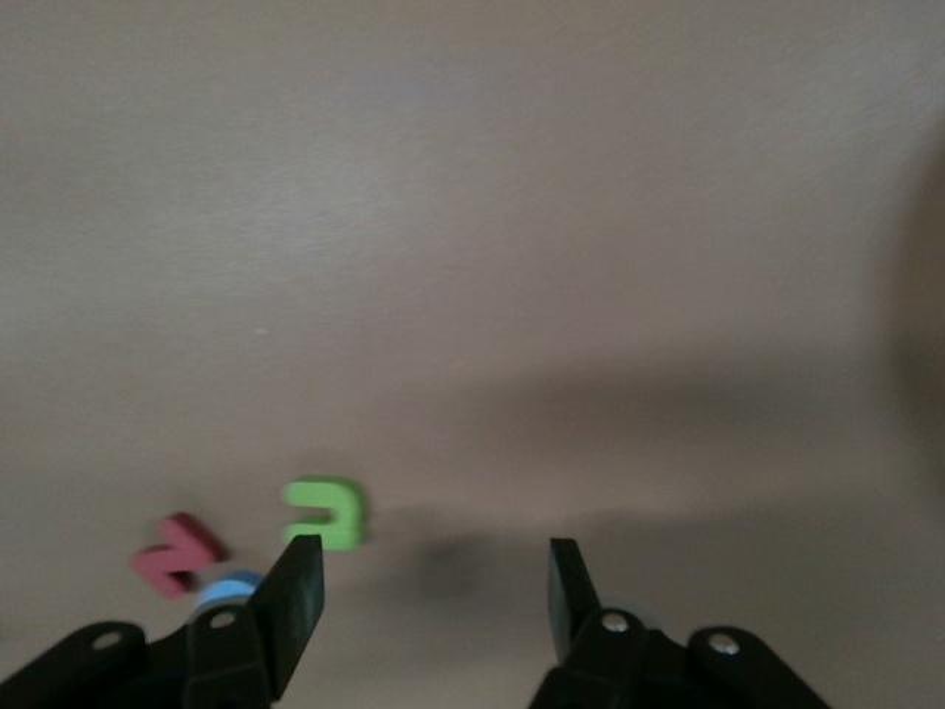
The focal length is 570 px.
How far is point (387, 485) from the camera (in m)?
0.195
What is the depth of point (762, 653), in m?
0.102
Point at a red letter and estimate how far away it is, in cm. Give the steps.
Location: (177, 551)
Endpoints: (149, 584), (206, 527)
Apparent size = √((206 − 149)² + (584 − 527)²) = 81 px
Actual size ≈ 2.7 cm
Depth = focal length × actual size / apparent size = 570 × 2.7 / 81 = 19.0 cm
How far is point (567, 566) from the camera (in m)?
0.136
